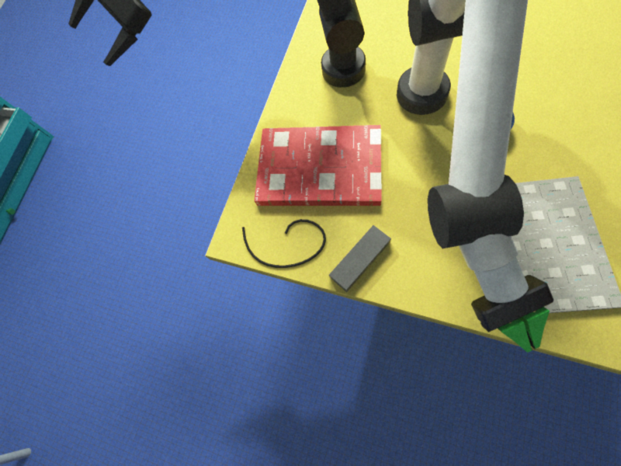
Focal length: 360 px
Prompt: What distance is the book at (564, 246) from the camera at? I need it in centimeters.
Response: 61.6 centimeters

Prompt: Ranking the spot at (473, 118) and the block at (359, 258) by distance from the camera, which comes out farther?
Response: the block at (359, 258)

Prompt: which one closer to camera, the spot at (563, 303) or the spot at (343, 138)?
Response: the spot at (563, 303)

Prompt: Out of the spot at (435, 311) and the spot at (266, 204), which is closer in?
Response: the spot at (435, 311)

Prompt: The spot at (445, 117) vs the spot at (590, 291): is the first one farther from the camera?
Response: yep

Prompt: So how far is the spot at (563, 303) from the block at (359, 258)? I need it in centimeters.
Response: 33.7 centimeters

